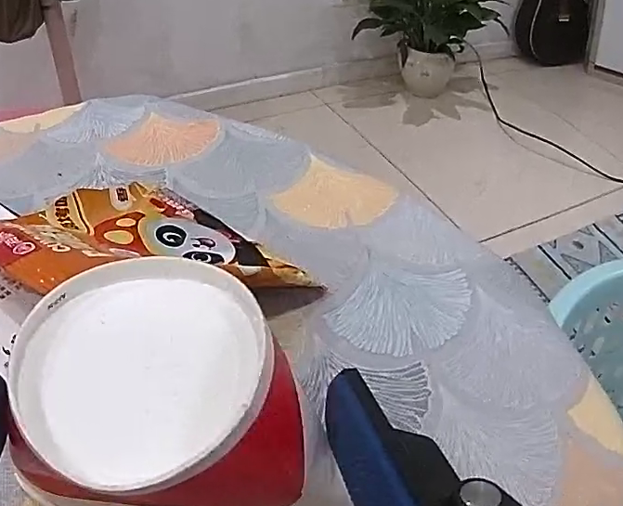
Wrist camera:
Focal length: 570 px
Q: Would you say the point at (184,36) is behind the point at (73,76), depth-wise, from the camera's view? Return a boolean.
A: True
Q: Please compute the straight-line distance between the point at (319,25) and the point at (84,223). [meters] Digits only.
A: 1.83
Q: Determine the distance from the point at (354,65) to the point at (73,76). [meters] Digits only.
A: 1.01
Q: Is the point at (354,65) less than 2.8 m away from where the picture was taken? Return a boolean.
A: True
Q: Which is closer to where the photo was taken from, the point at (319,25) or the point at (84,223)?
A: point at (84,223)
